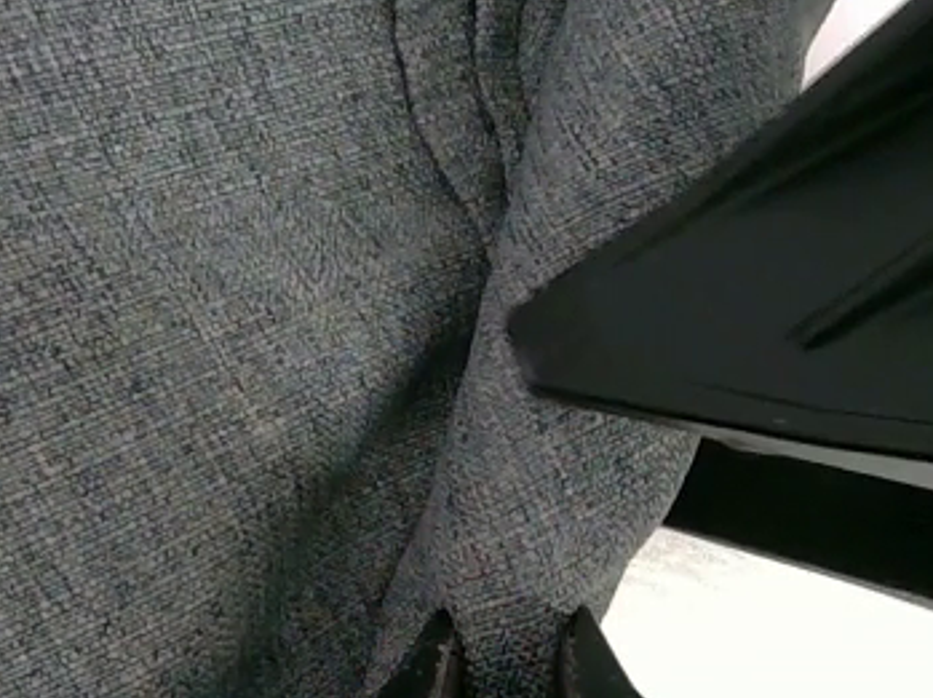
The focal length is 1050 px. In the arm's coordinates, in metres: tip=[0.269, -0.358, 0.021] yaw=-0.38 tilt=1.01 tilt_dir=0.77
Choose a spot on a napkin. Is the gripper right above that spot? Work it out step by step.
Napkin: pixel (44, 255)
Going straight down, the gripper lands at: (502, 629)
Error right in the picture ≈ -0.058 m
Error up in the picture ≈ 0.050 m
Picture right, in the arm's axes = (cos(yaw), sin(yaw)) = (cos(-0.38), sin(-0.38)) = (0.929, -0.371)
Picture up, in the arm's axes = (-sin(yaw), cos(yaw)) = (0.371, 0.929)
Move = error right × picture right + error up × picture up = -0.058 × (0.929, -0.371) + 0.050 × (0.371, 0.929) = (-0.035, 0.068) m
Goal = tip + move = (0.269, -0.358) + (-0.035, 0.068) = (0.234, -0.290) m
Length of the move = √((-0.035)² + 0.068²) = 0.076 m
Lined up (within 0.02 m)? 0.076 ≥ 0.02, so no
